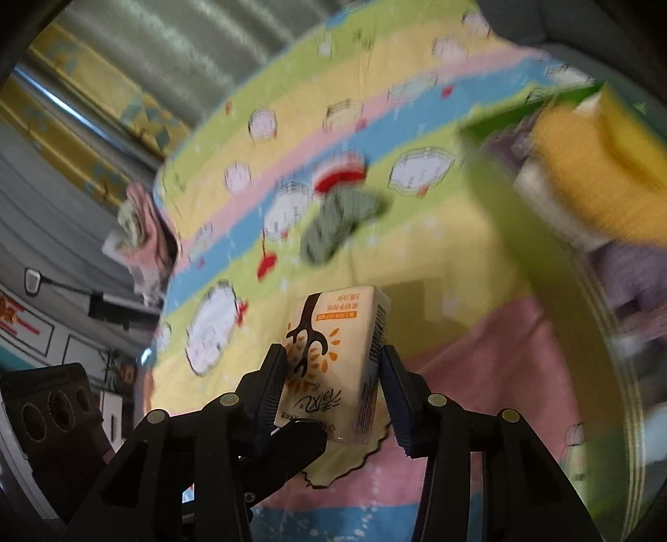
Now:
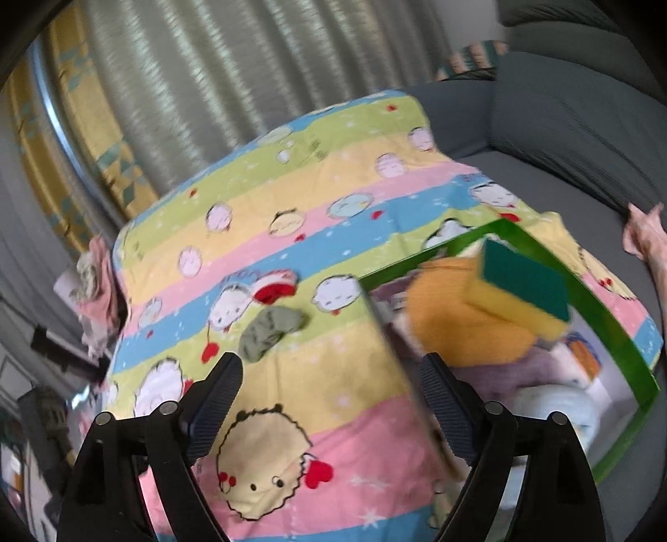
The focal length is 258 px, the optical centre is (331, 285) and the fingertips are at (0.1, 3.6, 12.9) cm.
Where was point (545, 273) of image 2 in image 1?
out of view
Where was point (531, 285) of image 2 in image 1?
out of view
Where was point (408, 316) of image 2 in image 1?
[541, 166]
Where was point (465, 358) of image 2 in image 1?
[627, 226]
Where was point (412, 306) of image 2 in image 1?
[544, 150]
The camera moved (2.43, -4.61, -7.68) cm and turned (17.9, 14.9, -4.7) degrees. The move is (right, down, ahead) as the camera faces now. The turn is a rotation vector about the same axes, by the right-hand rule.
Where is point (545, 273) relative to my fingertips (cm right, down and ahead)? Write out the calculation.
Same point in image 1: out of view, so can't triangulate
Depth ≈ 16.3 cm
Right of the camera ≈ 18.1 cm
Down from the camera ≈ -1.0 cm
Offset = (right, down, depth) − fingertips = (18.1, -1.0, 16.3) − (0.1, 3.6, 12.9) = (18.0, -4.6, 3.4) cm
Would closing now pinch that exact spot? no
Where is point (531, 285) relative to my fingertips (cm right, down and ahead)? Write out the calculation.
Same point in image 1: out of view, so can't triangulate
Depth ≈ 15.6 cm
Right of the camera ≈ 15.6 cm
Down from the camera ≈ 0.0 cm
Offset = (right, down, depth) − fingertips = (15.6, 0.0, 15.6) − (0.1, 3.6, 12.9) = (15.5, -3.6, 2.7) cm
Would closing now pinch that exact spot? no
